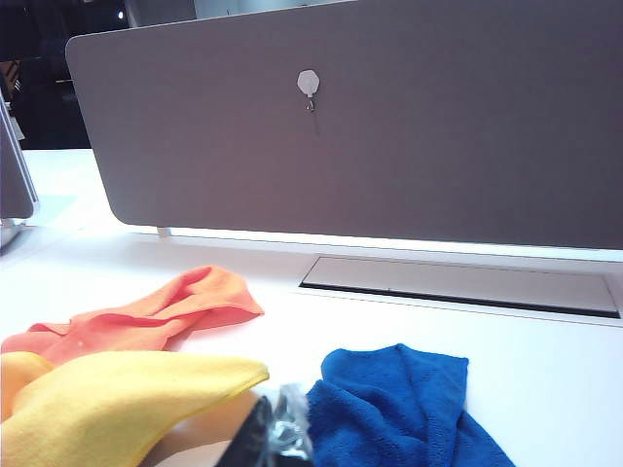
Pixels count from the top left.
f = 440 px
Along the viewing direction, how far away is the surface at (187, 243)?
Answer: 77.3 cm
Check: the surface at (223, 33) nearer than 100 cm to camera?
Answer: Yes
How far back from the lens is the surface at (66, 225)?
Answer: 92.5 cm
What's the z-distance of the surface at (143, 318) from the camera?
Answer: 51.3 cm
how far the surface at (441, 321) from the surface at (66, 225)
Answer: 79.4 cm
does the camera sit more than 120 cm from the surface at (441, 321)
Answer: No
